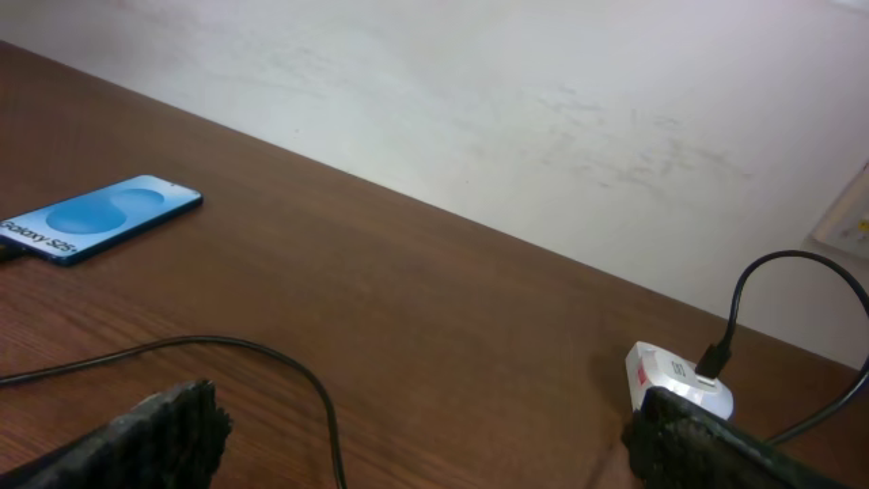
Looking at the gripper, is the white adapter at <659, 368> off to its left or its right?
Easy: right.

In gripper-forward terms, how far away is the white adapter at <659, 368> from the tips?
Still 20.5 cm.

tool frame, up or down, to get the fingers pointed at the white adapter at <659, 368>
Move down.

